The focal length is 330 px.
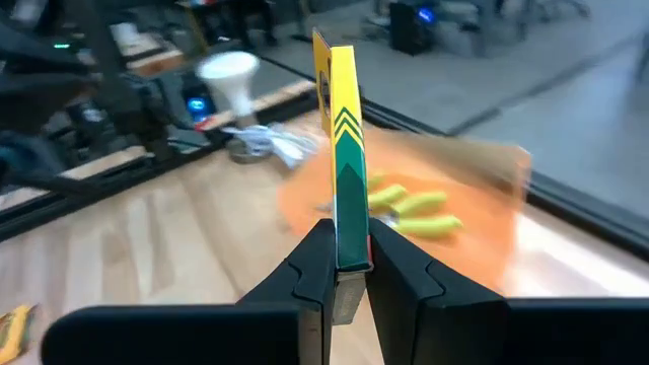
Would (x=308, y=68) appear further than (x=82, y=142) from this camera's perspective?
Yes

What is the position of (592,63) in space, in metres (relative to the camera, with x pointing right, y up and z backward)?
(2.073, 0.883, -2.508)

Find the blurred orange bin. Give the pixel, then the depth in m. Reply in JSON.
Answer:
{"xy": [487, 214], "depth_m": 0.398}

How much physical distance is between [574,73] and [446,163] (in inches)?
107.62

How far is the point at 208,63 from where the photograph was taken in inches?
21.03

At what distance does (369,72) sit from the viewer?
3122 millimetres

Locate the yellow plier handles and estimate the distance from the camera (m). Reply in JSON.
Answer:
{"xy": [416, 207], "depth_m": 0.412}

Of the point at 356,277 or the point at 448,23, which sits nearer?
the point at 356,277

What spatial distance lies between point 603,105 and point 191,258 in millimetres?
2563

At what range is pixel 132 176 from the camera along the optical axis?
591 millimetres

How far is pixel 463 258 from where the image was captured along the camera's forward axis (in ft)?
1.17

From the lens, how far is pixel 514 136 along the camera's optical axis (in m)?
1.93

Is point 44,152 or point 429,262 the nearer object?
point 429,262

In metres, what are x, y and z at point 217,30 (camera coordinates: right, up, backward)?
(-1.289, 1.811, -4.037)

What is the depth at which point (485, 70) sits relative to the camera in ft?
8.97

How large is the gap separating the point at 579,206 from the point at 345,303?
1.271 ft

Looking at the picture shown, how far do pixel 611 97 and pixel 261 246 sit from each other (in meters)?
2.62

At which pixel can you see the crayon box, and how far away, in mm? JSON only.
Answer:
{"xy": [345, 167], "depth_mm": 104}

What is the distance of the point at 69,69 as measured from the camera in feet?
0.79

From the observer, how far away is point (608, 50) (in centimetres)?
265.9
